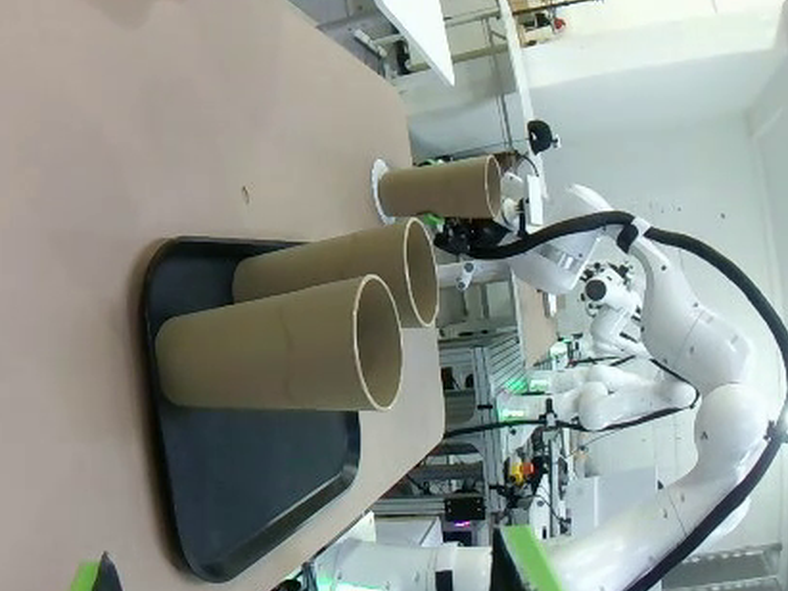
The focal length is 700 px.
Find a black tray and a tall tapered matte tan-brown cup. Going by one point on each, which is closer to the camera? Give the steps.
Black tray: pixel (246, 472), depth ≈ 57.0 cm
Tall tapered matte tan-brown cup: pixel (319, 348), depth ≈ 41.0 cm
Compare the depths: 41.0 < 57.0
Closer to the camera: tall tapered matte tan-brown cup
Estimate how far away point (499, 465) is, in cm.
242.7
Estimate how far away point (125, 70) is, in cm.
48.2
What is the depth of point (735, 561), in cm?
489.3
